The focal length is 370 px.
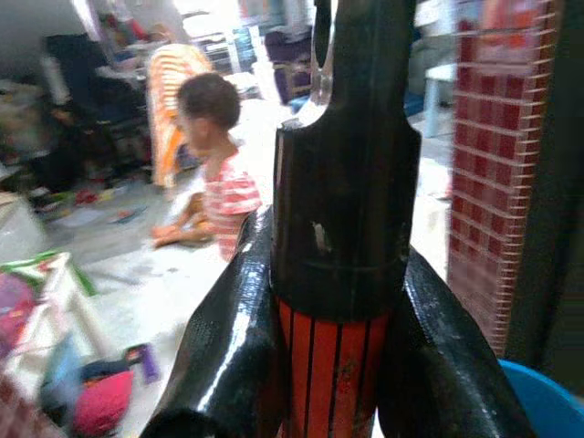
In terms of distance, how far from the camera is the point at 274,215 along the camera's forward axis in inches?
2.38

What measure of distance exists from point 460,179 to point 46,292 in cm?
99.1

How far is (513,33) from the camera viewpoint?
1.806 feet

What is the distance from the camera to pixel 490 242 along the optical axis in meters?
0.73

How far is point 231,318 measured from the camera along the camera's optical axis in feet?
0.18

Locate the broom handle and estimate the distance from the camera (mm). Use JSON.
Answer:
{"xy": [338, 302], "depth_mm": 57}

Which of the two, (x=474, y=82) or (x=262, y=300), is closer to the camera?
(x=262, y=300)

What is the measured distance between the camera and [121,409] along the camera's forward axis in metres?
1.01

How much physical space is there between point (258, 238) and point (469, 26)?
707 mm

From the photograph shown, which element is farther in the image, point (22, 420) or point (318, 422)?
point (22, 420)

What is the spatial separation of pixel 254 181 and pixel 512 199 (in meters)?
0.59

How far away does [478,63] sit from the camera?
629mm

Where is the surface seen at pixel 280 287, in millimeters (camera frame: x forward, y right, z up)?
(61, -2, -12)

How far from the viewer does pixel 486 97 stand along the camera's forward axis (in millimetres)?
635

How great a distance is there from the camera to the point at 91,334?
1.12 m

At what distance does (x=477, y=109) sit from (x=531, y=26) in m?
0.16

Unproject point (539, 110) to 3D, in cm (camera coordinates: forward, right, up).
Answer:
(56.5, 37.2, 15.9)

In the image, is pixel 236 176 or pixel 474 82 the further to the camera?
pixel 236 176
